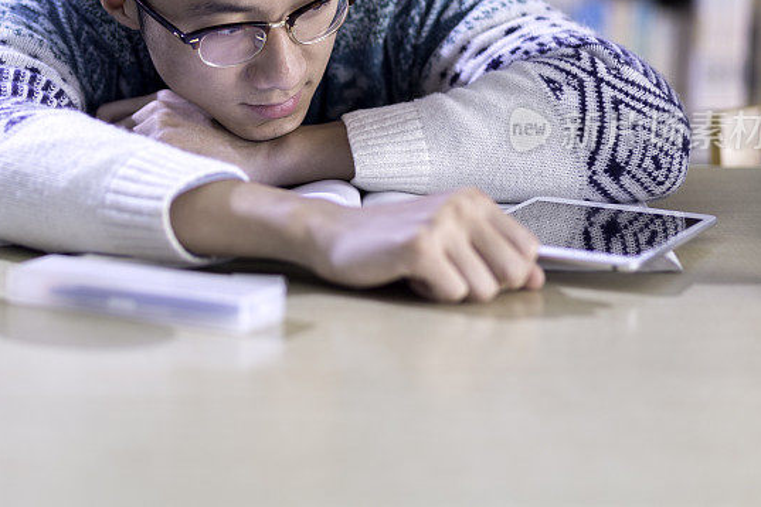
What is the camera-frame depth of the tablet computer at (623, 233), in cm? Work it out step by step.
Opposite edges: (505, 209), (715, 224)
Physical size across the line of sight ≈ 14.7 cm
Size in the image = √((715 − 505)² + (224 − 209)²) = 211 px
Focal length ≈ 2740 px
Depth = focal length × physical size / size in the image = 2740 × 14.7 / 211 = 190.9 cm
